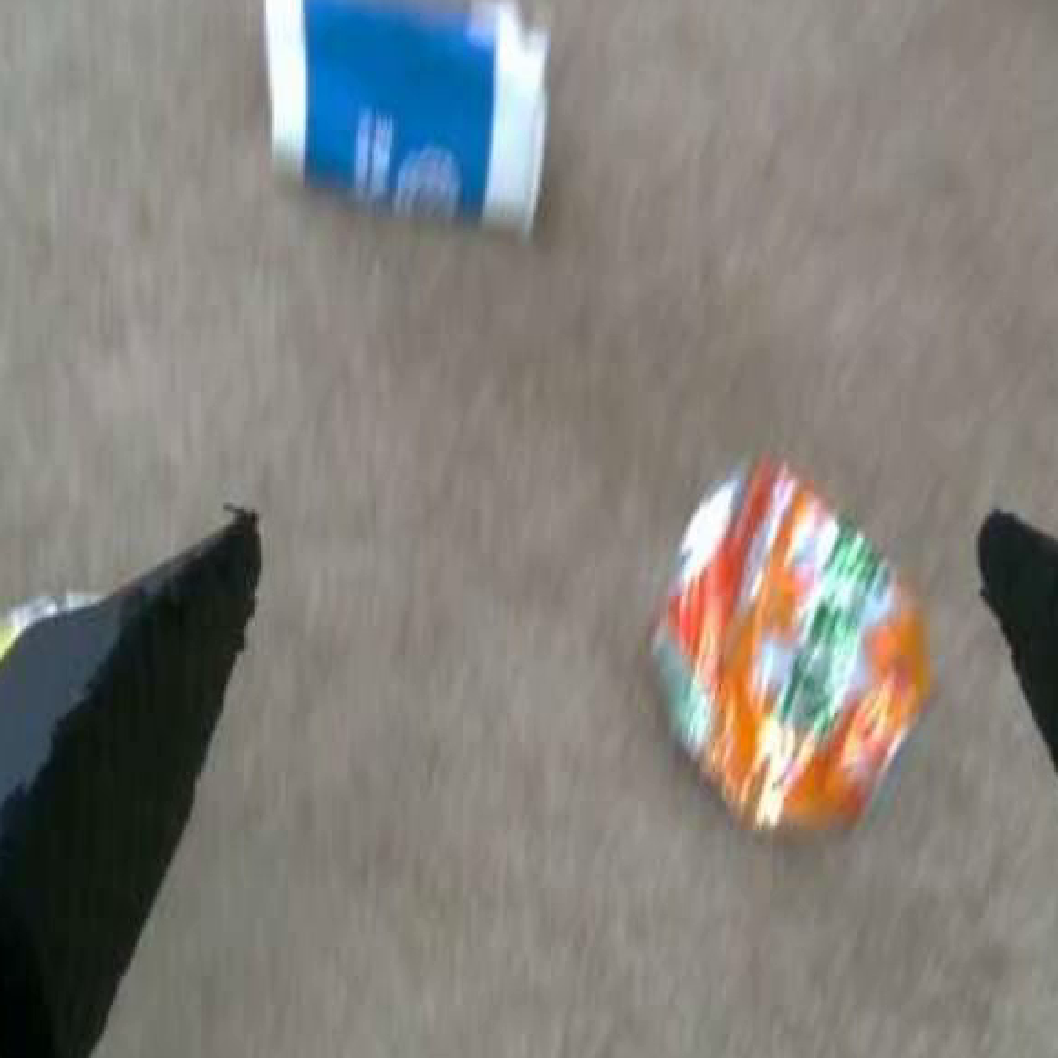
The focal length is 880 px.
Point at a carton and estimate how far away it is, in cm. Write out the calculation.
Pixel: (400, 88)
Endpoints: (266, 61), (546, 127)
Size in the image = √((546 − 266)² + (127 − 61)²) = 288 px
Real size ≈ 10.9 cm
Distance from the camera = focal length × real size ÷ size in the image = 880 × 10.9 ÷ 288 = 33.3 cm
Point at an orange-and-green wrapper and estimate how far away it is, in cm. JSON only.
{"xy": [792, 643], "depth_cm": 28.0}
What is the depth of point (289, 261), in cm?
33.2
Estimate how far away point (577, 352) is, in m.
0.342
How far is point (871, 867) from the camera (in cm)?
29.4
